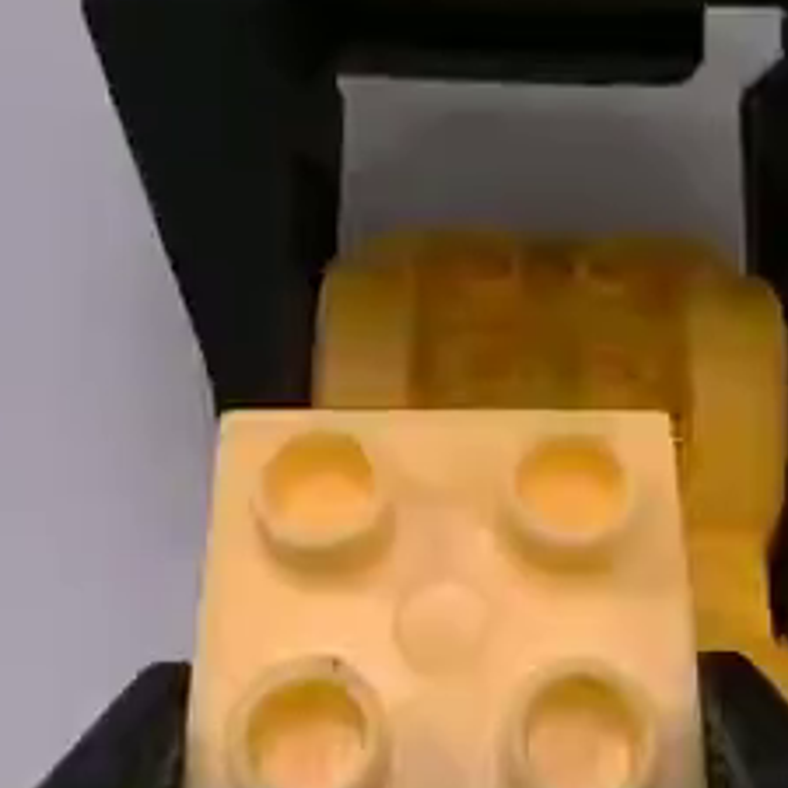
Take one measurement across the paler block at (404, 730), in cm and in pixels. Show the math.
Real size ≈ 3.1 cm
Opposite edges: (187, 730), (702, 730)
Size in the image = 702 - 187 = 515 px
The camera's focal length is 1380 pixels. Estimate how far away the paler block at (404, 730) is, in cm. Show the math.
Depth = focal length × real size / size in the image = 1380 × 3.1 / 515 = 8.3 cm
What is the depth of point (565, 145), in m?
0.224
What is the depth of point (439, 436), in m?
0.096
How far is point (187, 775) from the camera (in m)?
0.082
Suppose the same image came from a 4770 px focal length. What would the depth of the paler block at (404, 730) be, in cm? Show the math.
Depth = focal length × real size / size in the image = 4770 × 3.1 / 515 = 28.7 cm
